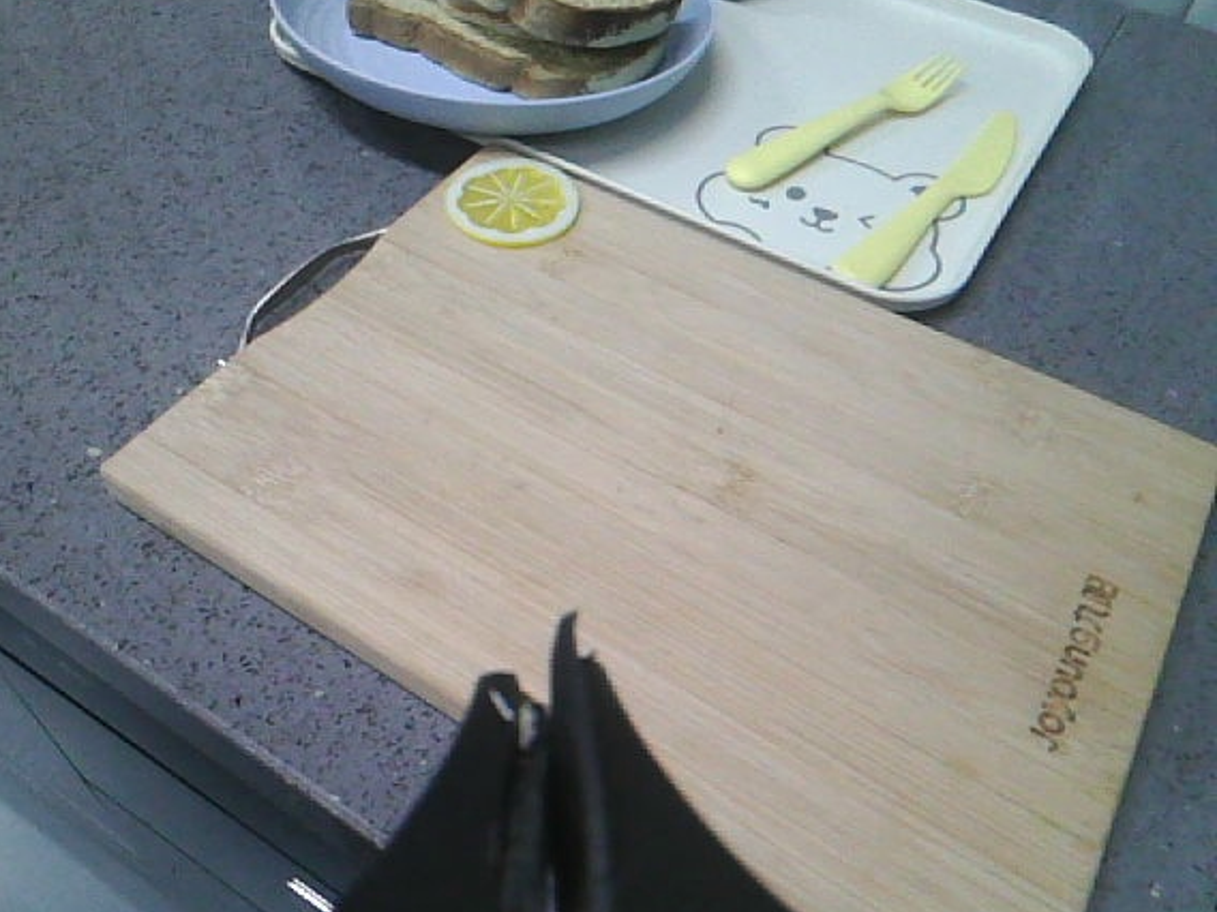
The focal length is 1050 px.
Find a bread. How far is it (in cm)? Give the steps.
Position in the image: (581, 9)
Edges: (457, 9), (678, 9)
Size in the image = 678 - 457 = 221 px
Real size: about 10.6 cm
Depth = focal length * real size / size in the image = 1050 * 10.6 / 221 = 50.4 cm
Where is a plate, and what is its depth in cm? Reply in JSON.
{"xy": [406, 84], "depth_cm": 52.4}
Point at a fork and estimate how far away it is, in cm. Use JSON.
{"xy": [924, 84], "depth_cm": 54.9}
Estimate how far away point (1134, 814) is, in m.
0.32
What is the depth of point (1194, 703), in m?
0.34
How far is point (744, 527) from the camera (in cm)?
35.9
